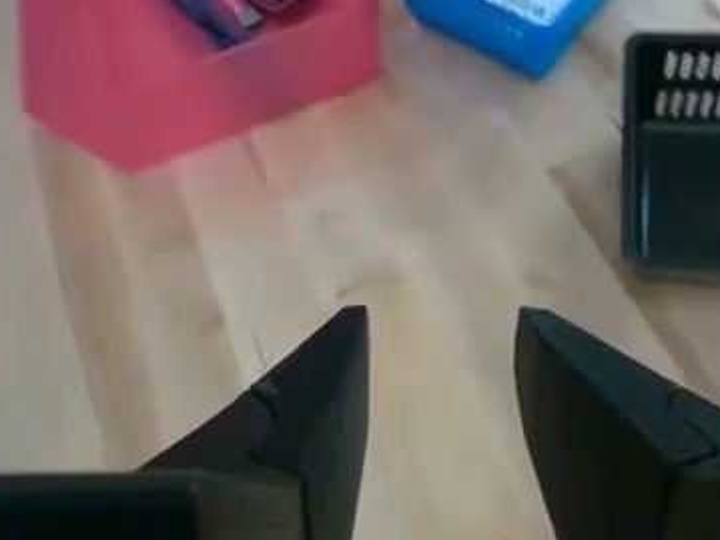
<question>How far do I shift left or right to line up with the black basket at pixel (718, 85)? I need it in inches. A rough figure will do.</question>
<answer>Right: 5 in</answer>
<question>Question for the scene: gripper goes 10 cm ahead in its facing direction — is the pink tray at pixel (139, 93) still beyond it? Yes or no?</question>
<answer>Yes</answer>
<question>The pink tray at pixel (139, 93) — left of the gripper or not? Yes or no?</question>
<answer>Yes</answer>
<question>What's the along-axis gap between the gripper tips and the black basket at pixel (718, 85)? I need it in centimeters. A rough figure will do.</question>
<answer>21 cm</answer>
